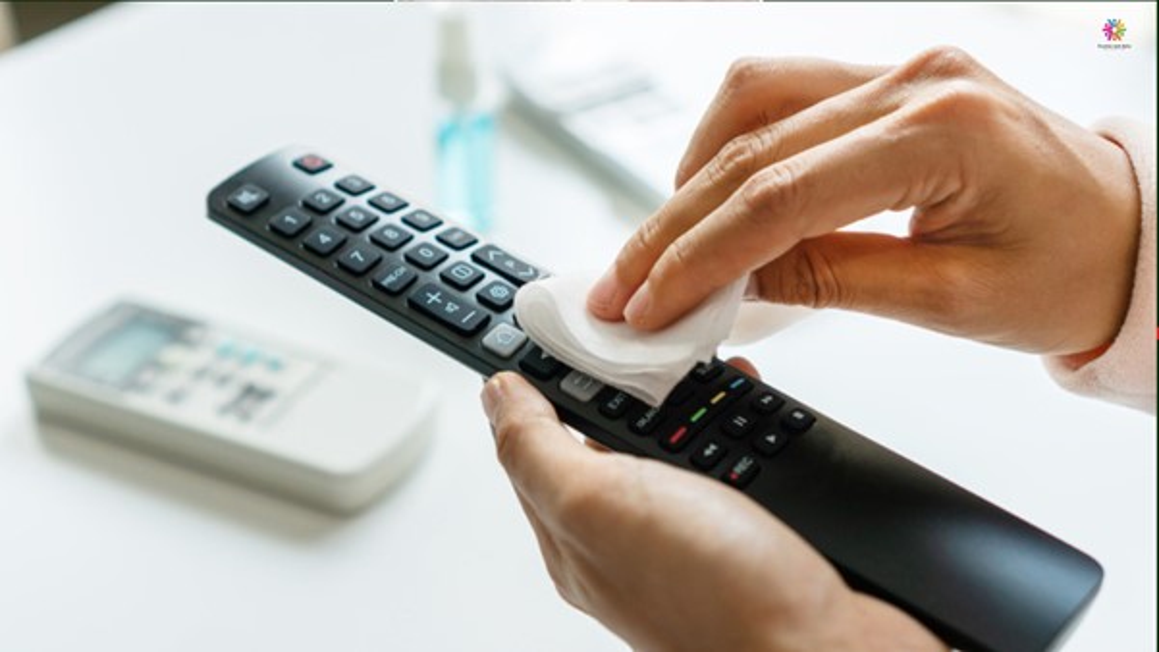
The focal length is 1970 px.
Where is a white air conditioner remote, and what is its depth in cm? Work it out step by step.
Location: (236, 406)
Opposite edges: (39, 363), (421, 448)
Apparent size = sqrt((421 - 39)^2 + (448 - 363)^2) = 391 px
Physical size: about 13.5 cm
Depth = focal length * physical size / apparent size = 1970 * 13.5 / 391 = 68.0 cm
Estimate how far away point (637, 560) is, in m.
0.507
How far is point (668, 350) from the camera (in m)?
0.546
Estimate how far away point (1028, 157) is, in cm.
55.8
